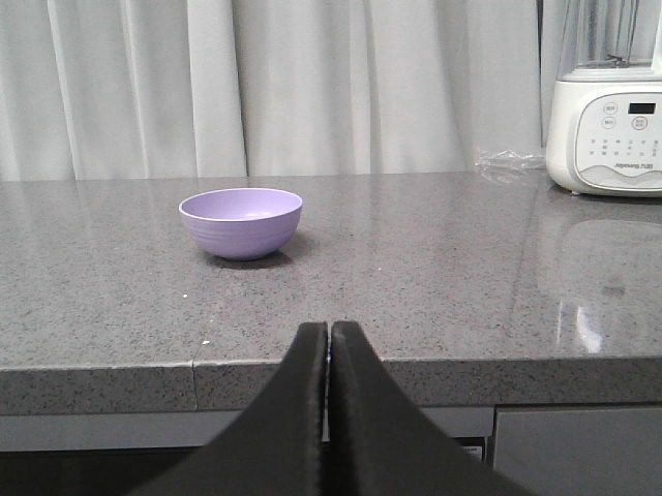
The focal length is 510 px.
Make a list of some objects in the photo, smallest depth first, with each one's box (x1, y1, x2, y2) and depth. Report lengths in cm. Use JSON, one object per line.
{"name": "purple bowl", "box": [179, 188, 303, 260], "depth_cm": 50.2}
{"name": "white curtain", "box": [0, 0, 543, 181], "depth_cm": 93.3}
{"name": "clear plastic bag", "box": [475, 150, 545, 184], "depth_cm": 97.0}

